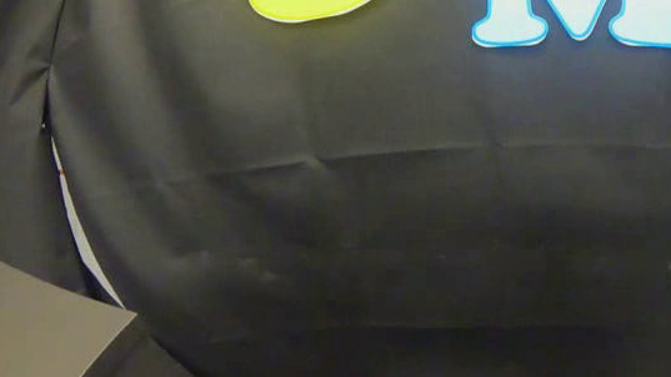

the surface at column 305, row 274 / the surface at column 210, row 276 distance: 21.7 cm
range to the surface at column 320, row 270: 73.5 cm
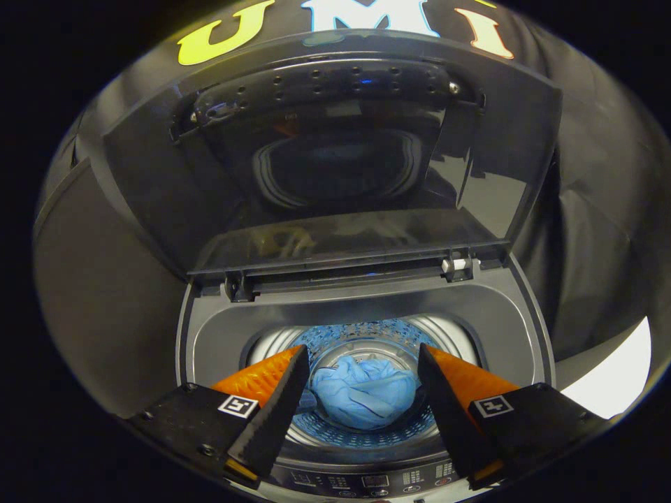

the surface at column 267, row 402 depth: 7.5 cm
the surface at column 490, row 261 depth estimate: 20.2 cm
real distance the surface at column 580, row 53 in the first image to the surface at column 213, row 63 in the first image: 61.1 cm
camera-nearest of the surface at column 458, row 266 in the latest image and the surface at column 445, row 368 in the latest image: The surface at column 445, row 368 in the latest image
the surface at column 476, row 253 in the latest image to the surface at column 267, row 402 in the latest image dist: 23.6 cm
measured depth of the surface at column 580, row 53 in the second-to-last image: 46.7 cm
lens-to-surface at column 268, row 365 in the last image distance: 11.4 cm
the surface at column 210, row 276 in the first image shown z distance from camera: 79.4 cm
